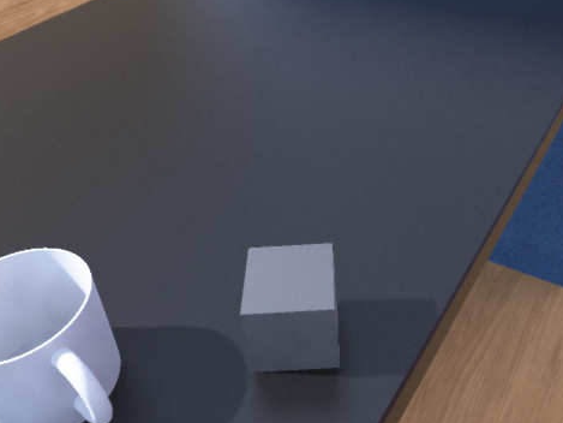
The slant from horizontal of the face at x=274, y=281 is 0°.
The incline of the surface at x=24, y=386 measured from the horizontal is 88°.
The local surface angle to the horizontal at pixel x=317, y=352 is 90°.
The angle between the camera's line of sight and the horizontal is 40°.
